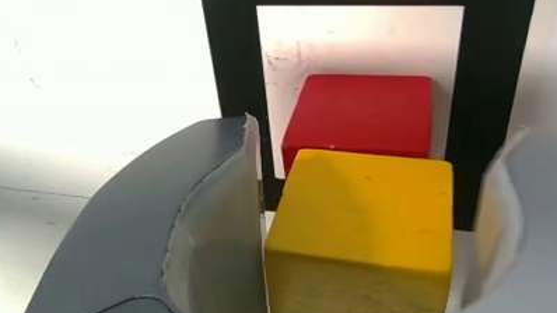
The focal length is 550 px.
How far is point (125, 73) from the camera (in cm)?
20.1
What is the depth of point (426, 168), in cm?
13.1
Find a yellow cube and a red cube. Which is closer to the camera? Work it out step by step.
Yellow cube: pixel (360, 235), depth ~ 11.9 cm
Red cube: pixel (344, 112), depth ~ 16.0 cm
Comparison: 11.9 < 16.0
Closer: yellow cube
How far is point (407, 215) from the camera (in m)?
0.121
